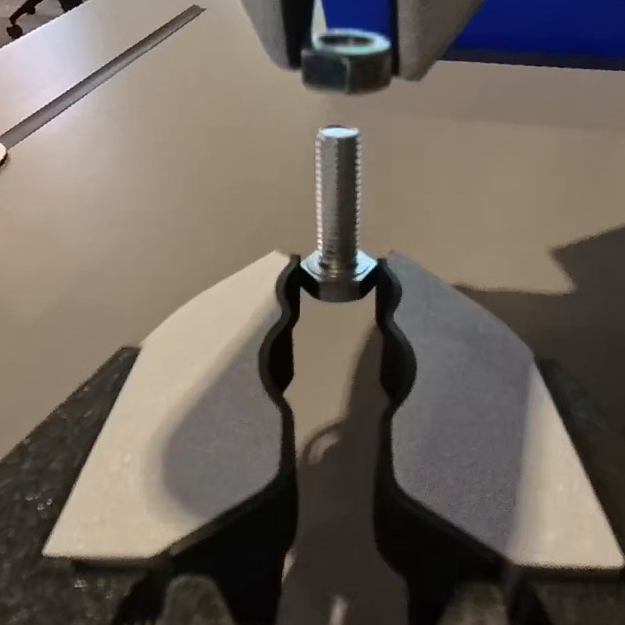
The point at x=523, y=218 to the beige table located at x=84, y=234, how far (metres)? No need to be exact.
0.26
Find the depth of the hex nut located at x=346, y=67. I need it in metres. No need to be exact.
0.09
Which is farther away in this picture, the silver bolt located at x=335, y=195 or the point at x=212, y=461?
silver bolt located at x=335, y=195
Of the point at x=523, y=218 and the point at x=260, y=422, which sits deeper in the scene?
point at x=523, y=218
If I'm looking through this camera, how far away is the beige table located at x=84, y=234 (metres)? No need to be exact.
0.35
